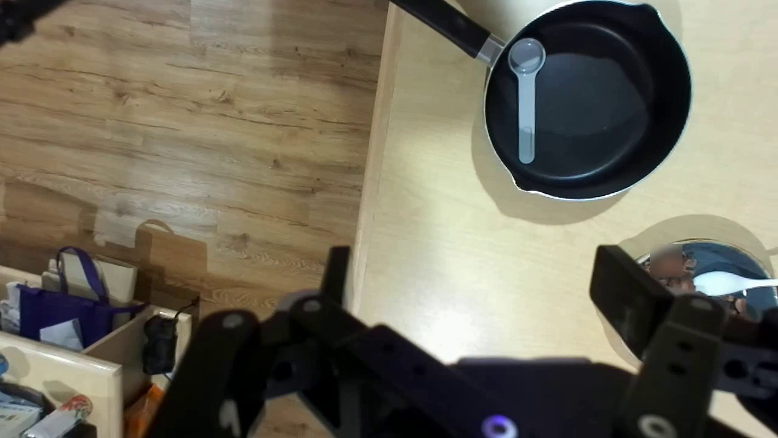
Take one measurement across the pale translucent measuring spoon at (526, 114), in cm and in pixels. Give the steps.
Actual size ~ 14.7 cm
Edges: (526, 38), (526, 163)
Size in pixels = 163 - 38 = 125 px
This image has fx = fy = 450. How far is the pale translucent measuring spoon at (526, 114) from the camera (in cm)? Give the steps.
Distance = focal length * actual size / size in pixels = 450 * 14.7 / 125 = 52.9 cm
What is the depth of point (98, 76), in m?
1.526
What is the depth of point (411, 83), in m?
0.569
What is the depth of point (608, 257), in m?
0.149
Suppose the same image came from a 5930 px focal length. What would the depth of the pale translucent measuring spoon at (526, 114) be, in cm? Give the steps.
Distance = focal length * actual size / size in pixels = 5930 * 14.7 / 125 = 697.4 cm
